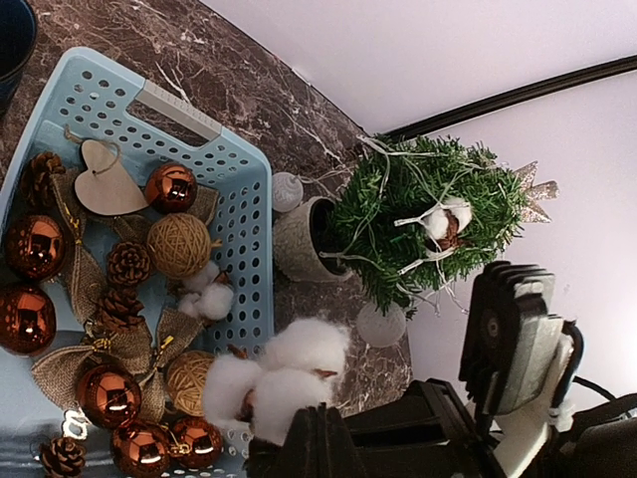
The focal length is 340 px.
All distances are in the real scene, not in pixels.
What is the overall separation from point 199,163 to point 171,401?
0.209 m

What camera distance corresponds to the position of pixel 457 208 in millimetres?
287

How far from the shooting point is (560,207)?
659 millimetres

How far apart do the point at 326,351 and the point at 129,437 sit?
17.5cm

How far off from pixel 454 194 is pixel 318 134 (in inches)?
14.73

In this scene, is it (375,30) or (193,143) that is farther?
(375,30)

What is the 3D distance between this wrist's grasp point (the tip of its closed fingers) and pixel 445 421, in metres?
0.076

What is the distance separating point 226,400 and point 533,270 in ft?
0.386

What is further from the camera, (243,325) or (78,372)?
(243,325)

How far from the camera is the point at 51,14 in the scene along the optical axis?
0.695 feet

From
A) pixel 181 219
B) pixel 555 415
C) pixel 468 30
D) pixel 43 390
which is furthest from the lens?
pixel 468 30

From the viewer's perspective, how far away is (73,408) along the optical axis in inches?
6.93

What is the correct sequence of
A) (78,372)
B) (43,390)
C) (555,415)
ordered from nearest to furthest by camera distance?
(555,415)
(43,390)
(78,372)

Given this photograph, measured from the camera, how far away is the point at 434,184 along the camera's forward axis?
280mm

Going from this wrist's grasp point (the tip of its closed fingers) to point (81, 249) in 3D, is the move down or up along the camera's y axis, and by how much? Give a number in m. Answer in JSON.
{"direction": "up", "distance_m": 0.048}

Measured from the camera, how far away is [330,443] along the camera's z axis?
7.0 centimetres

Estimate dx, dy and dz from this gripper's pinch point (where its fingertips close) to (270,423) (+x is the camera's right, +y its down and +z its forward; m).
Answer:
(-0.015, 0.002, 0.001)

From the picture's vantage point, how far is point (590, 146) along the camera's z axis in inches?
24.50

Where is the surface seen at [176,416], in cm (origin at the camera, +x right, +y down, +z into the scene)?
(-10.9, 14.5, 24.0)

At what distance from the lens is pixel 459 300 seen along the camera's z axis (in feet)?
2.536

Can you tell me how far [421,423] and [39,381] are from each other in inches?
8.72

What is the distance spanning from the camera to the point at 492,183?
0.294 meters

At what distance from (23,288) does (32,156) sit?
108 millimetres

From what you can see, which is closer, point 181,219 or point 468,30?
point 181,219

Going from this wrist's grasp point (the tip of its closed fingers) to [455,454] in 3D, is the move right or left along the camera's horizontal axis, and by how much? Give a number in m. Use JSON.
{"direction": "right", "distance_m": 0.057}

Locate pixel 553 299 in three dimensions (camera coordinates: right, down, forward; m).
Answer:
(0.561, 0.136, 0.640)

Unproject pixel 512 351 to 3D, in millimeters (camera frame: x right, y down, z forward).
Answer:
(68, 37, 97)
